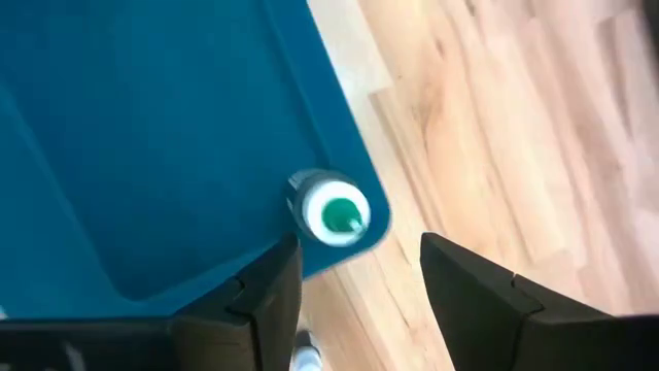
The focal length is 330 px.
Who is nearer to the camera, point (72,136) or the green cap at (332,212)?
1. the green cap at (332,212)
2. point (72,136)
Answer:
1
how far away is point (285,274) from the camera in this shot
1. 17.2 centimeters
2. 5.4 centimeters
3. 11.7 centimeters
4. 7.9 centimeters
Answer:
4
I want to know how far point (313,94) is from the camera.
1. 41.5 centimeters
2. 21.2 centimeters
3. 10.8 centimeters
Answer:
2
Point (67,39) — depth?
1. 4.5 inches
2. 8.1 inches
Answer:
2
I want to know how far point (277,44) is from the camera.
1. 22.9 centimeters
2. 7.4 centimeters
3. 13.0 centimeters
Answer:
1
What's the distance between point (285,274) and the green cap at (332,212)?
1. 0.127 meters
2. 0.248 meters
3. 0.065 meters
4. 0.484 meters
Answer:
3
